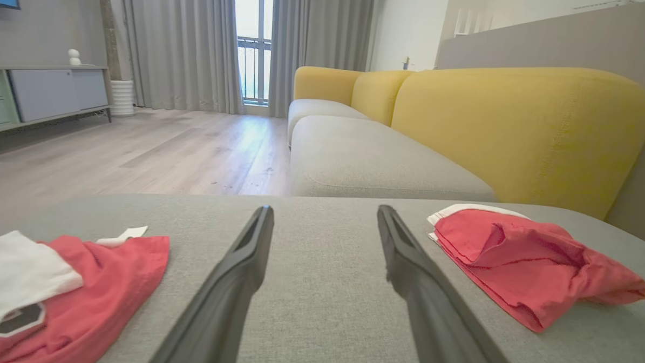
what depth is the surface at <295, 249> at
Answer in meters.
0.306 m or so.
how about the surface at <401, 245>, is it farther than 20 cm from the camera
no
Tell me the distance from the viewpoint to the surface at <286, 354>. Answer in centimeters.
19.2 cm.
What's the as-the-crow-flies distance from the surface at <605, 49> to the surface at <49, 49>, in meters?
Somewhere around 3.500 m.
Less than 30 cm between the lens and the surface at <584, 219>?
no
